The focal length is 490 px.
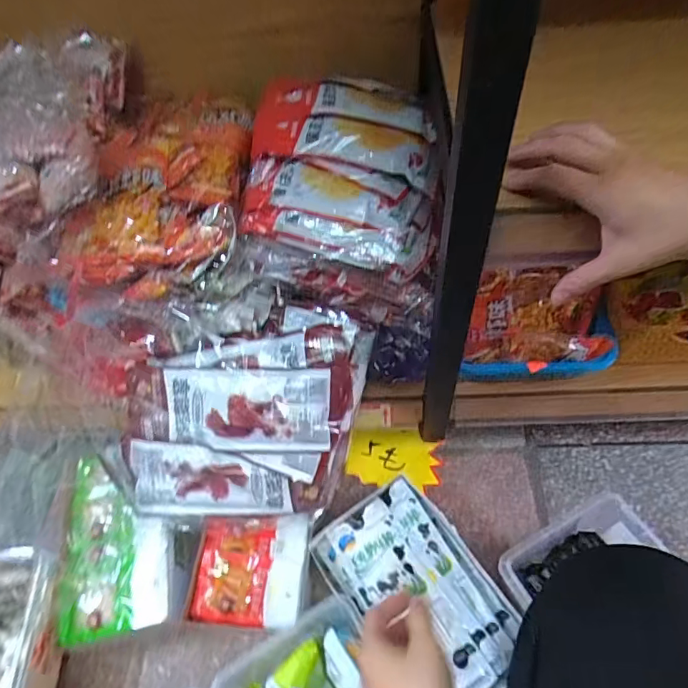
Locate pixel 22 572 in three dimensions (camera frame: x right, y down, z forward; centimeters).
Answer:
(-36.1, 25.6, 54.9)

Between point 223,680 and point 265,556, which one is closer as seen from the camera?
point 223,680

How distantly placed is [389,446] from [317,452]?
0.640 feet

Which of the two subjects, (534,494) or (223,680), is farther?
(534,494)

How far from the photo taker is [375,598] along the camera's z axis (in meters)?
0.544

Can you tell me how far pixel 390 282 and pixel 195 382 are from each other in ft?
0.773

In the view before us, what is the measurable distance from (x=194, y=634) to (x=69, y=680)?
0.143 m

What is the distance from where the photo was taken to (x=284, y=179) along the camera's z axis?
517mm

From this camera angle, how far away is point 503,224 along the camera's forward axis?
37.0 cm

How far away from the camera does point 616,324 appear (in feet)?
1.896

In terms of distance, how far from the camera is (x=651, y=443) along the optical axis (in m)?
0.684

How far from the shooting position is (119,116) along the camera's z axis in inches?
22.77

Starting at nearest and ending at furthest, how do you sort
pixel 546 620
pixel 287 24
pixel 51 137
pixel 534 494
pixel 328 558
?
pixel 546 620 → pixel 51 137 → pixel 287 24 → pixel 328 558 → pixel 534 494

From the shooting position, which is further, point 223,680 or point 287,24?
point 287,24

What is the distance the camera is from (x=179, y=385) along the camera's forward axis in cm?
51.2

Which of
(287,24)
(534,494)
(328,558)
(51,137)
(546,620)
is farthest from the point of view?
(534,494)

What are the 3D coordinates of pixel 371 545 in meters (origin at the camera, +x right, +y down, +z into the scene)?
(0.032, 0.237, 0.577)

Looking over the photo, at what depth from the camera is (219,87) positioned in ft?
2.519

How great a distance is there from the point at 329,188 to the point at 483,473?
432 mm

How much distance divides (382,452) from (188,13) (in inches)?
25.15

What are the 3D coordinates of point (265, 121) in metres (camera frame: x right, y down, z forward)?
(-0.088, -0.249, 0.548)

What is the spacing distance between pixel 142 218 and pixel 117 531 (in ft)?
1.235

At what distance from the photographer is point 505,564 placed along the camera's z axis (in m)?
0.510
